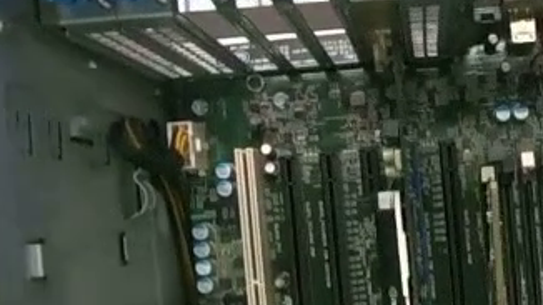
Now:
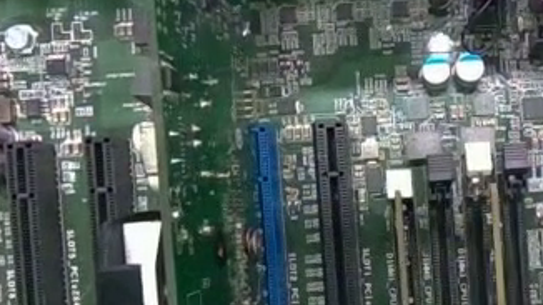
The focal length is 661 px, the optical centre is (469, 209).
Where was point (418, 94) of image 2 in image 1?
[492, 125]
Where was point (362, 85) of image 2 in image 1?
[462, 121]
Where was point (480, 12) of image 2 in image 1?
[526, 82]
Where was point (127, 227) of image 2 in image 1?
[380, 193]
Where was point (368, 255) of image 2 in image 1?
[467, 214]
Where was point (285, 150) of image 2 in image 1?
[421, 157]
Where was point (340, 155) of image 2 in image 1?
[454, 160]
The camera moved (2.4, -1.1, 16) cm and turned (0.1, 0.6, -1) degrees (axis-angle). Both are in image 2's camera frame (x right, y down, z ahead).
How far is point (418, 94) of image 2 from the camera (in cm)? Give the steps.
In image 1: (492, 125)
Lens distortion: small
Corrected for the turn = (492, 125) rotated by (-0.1, -0.6, 1) degrees = (487, 127)
Disparity in x = 487 - 418 = 69 px
Pixels from centre = 487 - 469 = 18 px
Depth = (focal length * move right - pixels from centre * move ahead) / disparity = (661 * 2.4 - 18 * 16) / 69 = (1586.4 - 288) / 69 = 1298.4 / 69 = 18.8 cm
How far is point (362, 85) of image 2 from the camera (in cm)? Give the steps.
In image 1: (462, 121)
Lens distortion: small
Corrected for the turn = (462, 121) rotated by (-0.1, -0.6, 1) degrees = (457, 122)
Disparity in x = 457 - 362 = 95 px
Pixels from centre = 457 - 469 = -12 px
Depth = (focal length * move right - pixels from centre * move ahead) / disparity = (661 * 2.4 - (-12) * 16) / 95 = (1586.4 - (-192)) / 95 = 1778.4 / 95 = 18.7 cm
